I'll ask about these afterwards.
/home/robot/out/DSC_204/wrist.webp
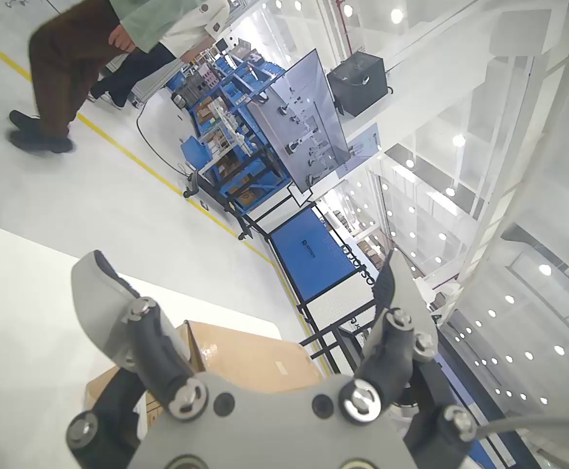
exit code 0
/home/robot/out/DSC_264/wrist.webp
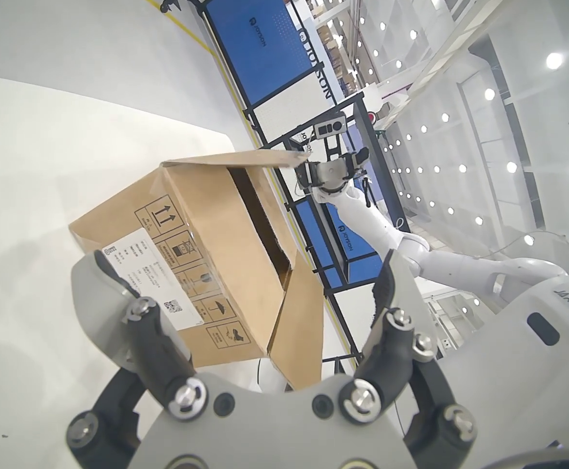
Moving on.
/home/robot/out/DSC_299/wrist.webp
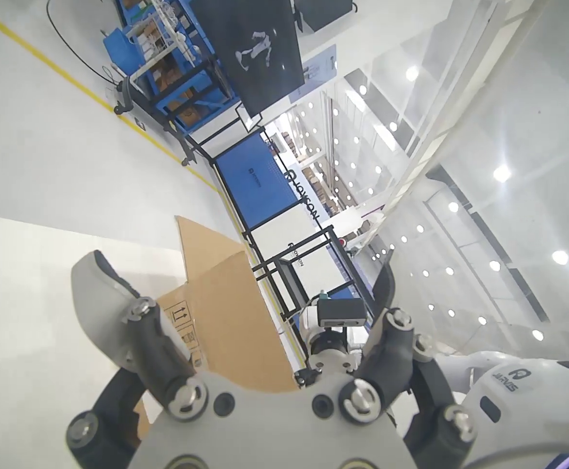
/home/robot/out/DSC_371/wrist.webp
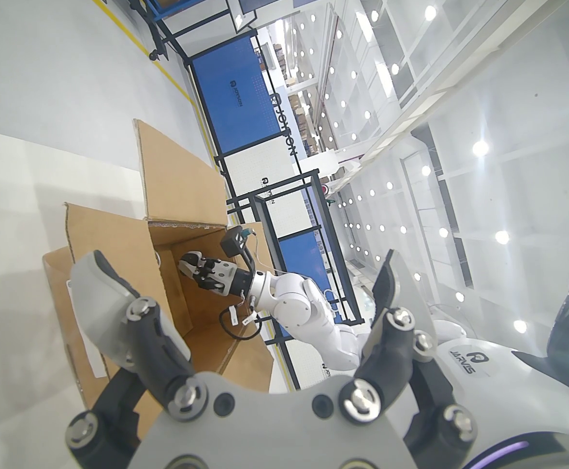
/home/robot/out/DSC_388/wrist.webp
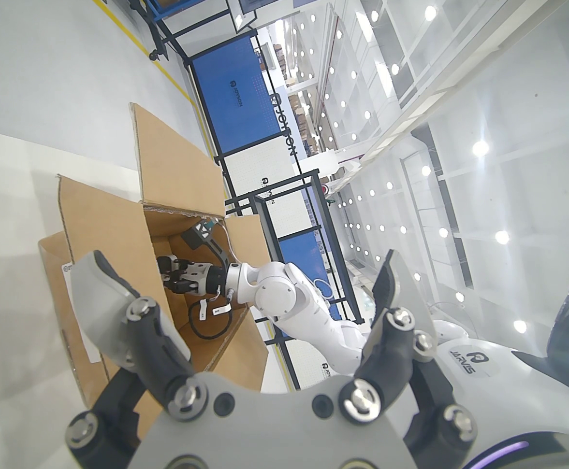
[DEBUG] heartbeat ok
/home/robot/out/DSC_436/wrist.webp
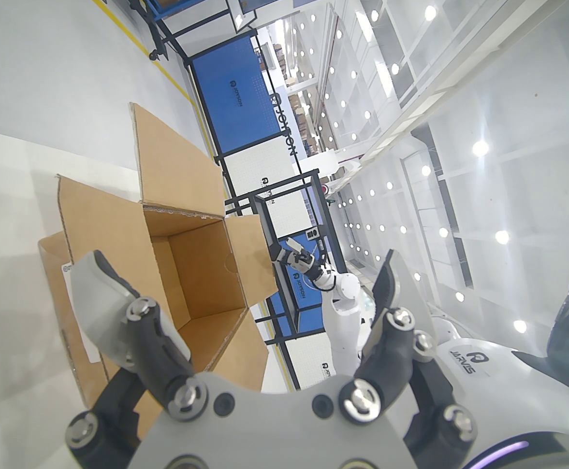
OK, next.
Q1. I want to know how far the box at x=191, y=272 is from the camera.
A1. 0.51 m

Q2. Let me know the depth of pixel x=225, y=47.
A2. 3.23 m

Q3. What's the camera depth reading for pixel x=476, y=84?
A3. 3.87 m

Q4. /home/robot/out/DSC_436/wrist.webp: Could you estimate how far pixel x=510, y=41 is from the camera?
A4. 3.35 m

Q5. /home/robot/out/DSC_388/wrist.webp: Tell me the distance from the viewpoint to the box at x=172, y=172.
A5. 0.32 m

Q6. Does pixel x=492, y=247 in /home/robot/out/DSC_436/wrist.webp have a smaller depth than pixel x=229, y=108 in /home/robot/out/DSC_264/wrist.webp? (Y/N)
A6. N

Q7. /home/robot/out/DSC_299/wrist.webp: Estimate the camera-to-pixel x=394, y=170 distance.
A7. 5.30 m

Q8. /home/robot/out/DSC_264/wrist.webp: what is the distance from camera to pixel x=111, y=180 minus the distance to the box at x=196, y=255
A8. 0.11 m

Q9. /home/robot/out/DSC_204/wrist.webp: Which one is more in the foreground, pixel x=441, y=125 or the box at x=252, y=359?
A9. the box at x=252, y=359

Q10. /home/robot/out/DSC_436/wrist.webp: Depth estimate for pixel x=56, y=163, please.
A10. 0.33 m

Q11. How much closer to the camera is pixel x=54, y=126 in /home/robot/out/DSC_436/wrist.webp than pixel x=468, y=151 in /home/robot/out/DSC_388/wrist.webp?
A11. 3.19 m

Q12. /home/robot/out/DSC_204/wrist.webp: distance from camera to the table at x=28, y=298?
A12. 0.24 m

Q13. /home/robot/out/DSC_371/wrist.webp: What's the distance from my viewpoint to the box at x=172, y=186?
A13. 0.32 m

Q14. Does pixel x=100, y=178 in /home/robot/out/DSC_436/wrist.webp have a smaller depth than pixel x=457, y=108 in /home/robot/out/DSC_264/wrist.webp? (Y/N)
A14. Y

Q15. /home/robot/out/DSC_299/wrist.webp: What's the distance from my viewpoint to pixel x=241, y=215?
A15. 3.75 m

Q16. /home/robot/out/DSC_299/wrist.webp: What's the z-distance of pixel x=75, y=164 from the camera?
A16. 1.34 m

